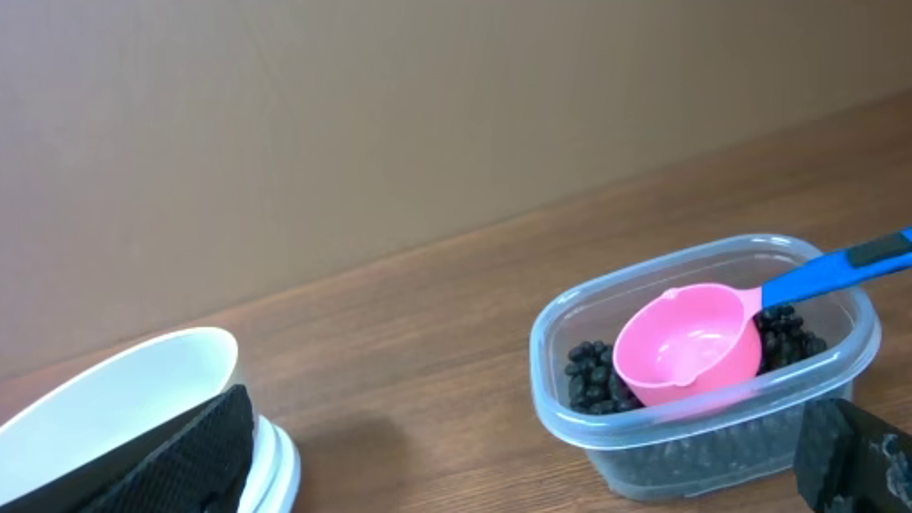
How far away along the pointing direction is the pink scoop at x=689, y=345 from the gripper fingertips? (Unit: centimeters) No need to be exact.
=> 18 centimetres.
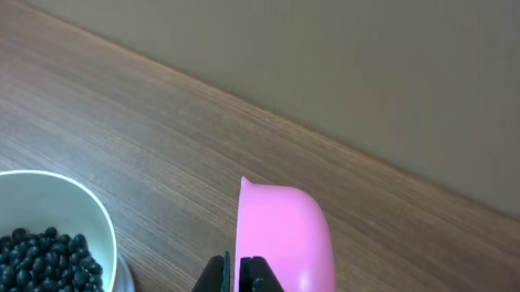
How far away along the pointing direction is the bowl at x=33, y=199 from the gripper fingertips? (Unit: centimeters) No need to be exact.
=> 17 centimetres.
